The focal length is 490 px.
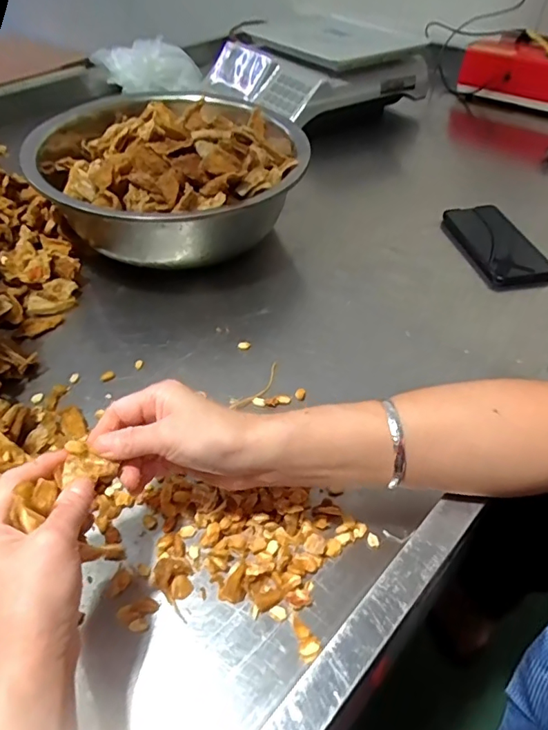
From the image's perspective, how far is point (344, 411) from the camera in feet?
1.056

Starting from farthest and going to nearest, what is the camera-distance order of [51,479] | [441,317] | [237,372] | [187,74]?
[187,74] → [441,317] → [237,372] → [51,479]

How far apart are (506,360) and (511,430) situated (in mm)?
211

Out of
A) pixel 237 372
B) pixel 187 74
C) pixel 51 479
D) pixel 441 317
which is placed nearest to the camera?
pixel 51 479

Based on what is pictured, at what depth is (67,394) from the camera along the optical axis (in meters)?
0.482

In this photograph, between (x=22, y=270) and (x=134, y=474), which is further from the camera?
(x=22, y=270)

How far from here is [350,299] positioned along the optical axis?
0.575 metres

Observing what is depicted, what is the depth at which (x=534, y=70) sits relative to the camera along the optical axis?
0.852 m

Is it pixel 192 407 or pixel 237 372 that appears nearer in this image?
pixel 192 407

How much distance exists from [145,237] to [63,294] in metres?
0.122

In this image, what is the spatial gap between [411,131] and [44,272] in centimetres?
76.0

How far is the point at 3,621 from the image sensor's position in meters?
0.234

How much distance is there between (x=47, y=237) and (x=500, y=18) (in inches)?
34.96

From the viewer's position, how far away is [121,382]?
19.36 inches

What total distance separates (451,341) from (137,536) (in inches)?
14.18

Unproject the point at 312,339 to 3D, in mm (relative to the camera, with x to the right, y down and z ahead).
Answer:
(43, -28, 543)

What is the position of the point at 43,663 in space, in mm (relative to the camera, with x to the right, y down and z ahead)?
(-108, 139, 229)

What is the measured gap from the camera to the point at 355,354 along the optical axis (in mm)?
526

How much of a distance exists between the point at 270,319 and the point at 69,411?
0.235 meters

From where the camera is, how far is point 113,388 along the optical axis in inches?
19.11

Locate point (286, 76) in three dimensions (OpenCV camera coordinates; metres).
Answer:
(0.023, -0.527, 0.895)

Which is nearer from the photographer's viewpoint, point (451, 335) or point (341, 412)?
point (341, 412)

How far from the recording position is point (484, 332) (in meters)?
0.528
